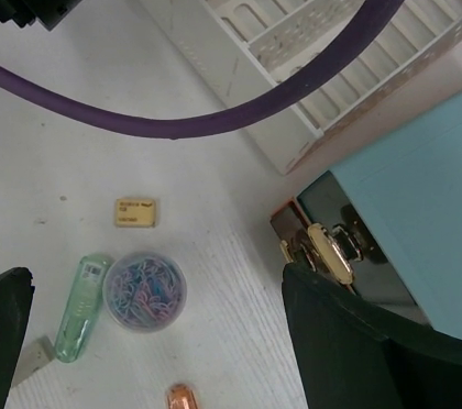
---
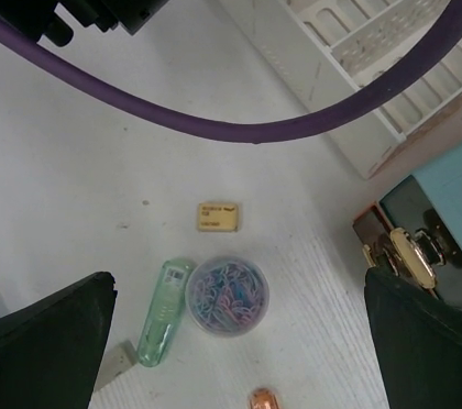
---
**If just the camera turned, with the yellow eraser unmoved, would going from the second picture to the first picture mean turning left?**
no

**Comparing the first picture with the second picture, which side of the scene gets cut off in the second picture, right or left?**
right

